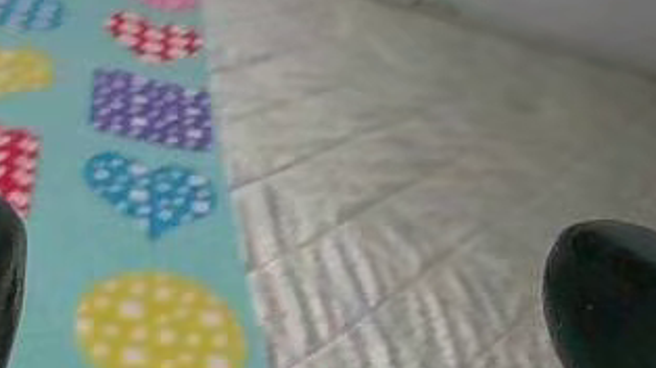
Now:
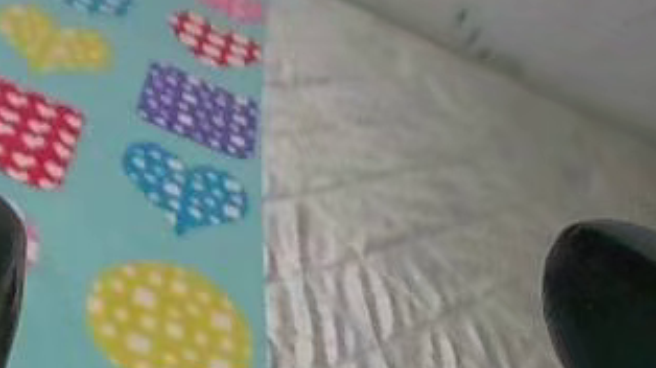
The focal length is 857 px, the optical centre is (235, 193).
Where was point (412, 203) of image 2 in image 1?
[375, 165]
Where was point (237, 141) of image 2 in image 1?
[193, 134]
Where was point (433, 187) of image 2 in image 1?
[392, 144]
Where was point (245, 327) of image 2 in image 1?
[234, 320]
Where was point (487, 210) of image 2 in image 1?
[448, 157]
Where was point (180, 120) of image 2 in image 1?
[134, 123]
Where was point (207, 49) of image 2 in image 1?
[148, 45]
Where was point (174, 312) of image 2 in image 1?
[163, 318]
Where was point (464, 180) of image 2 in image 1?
[421, 132]
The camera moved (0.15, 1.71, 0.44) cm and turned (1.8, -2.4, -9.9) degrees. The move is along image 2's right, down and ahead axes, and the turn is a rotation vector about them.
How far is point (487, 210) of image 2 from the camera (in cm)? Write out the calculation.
In image 1: (448, 157)
Lens distortion: small
With the camera's turn undone = (448, 157) rotated by (-1.8, 2.4, 9.9) degrees = (487, 224)
Shift in y = 224 - 210 = 14 px
Pixels from centre = 224 - 193 = 31 px
Depth = (focal length * move down - pixels from centre * move ahead) / shift = (857 * 1.71 - 31 * 0.44) / 14 = (1465.47 - 13.64) / 14 = 1451.83 / 14 = 103.7 cm
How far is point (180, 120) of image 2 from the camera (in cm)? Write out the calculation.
In image 1: (134, 123)
Lens distortion: small
With the camera's turn undone = (134, 123) rotated by (-1.8, 2.4, 9.9) degrees = (181, 137)
Shift in y = 137 - 120 = 17 px
Pixels from centre = 137 - 193 = -56 px
Depth = (focal length * move down - pixels from centre * move ahead) / shift = (857 * 1.71 - (-56) * 0.44) / 17 = (1465.47 - (-24.64)) / 17 = 1490.11 / 17 = 87.7 cm
